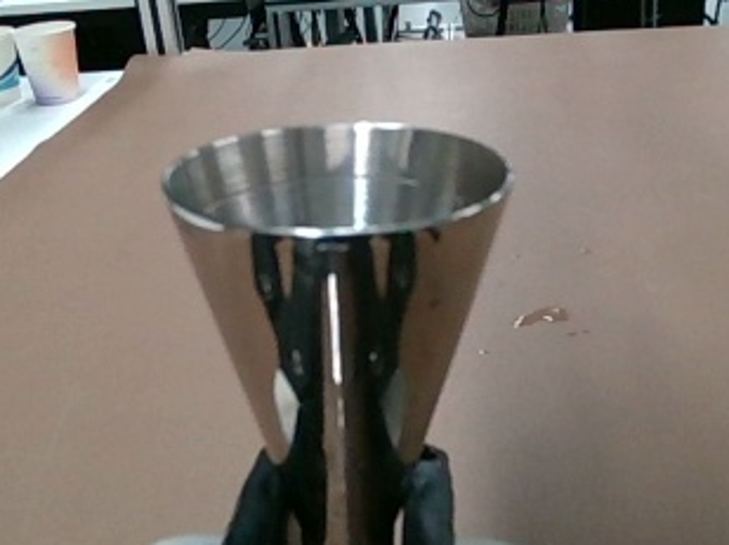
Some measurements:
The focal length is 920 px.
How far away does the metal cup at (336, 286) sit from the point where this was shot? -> 11.0 cm.
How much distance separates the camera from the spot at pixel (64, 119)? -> 103.0 cm.
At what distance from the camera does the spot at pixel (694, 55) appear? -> 100.2 cm.
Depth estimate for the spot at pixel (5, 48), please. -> 110.9 cm.
